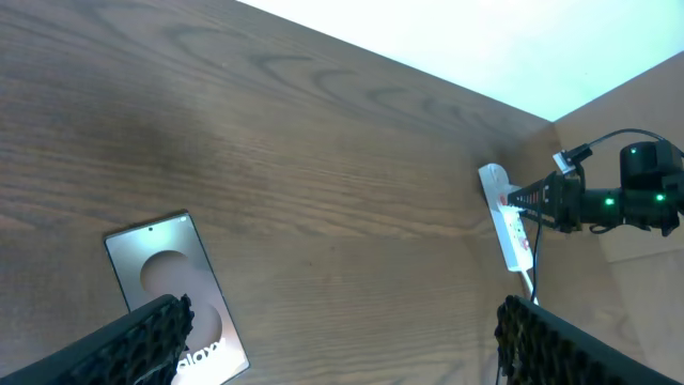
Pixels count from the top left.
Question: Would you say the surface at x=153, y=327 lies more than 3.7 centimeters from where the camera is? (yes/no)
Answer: Yes.

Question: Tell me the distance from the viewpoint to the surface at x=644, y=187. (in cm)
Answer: 50.2

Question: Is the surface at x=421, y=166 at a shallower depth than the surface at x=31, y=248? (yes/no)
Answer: No.

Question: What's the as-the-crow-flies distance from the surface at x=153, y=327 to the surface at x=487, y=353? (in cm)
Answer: 54.6

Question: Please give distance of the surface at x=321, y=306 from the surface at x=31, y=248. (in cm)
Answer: 27.1

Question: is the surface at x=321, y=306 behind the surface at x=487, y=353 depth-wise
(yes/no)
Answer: No.

